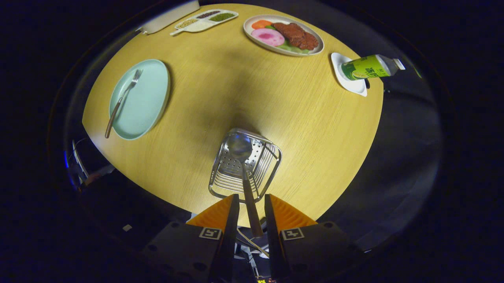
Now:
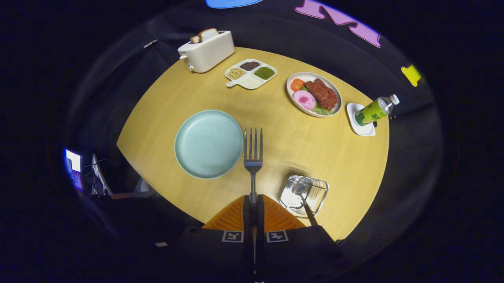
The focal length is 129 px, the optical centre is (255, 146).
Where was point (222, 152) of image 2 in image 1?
[150, 105]
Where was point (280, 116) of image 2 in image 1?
[227, 53]
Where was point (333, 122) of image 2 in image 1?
[309, 65]
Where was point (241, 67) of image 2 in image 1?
[196, 17]
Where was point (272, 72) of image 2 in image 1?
[232, 15]
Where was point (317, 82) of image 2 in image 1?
[290, 25]
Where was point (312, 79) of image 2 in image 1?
[285, 22]
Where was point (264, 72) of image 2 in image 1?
[221, 16]
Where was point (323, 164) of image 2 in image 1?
[286, 118]
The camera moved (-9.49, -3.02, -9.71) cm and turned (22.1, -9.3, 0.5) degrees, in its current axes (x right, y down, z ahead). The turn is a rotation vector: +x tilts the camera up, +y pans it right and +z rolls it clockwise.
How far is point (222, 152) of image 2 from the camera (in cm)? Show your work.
In image 1: (150, 105)
Lens distortion: too large to triangulate
Depth ≈ 34.0 cm
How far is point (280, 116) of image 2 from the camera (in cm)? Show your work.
In image 1: (227, 53)
Lens distortion: too large to triangulate
Depth ≈ 36.7 cm
